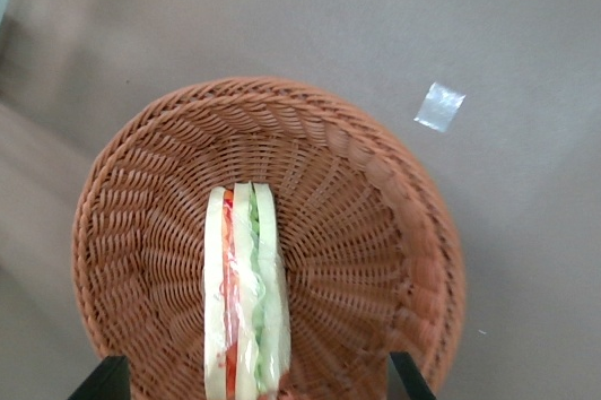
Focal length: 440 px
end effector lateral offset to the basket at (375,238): Right 8 centimeters.
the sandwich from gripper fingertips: 12 centimeters.
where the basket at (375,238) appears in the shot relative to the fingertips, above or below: Above.
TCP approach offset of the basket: 17 centimeters.
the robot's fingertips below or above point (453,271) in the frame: Below.
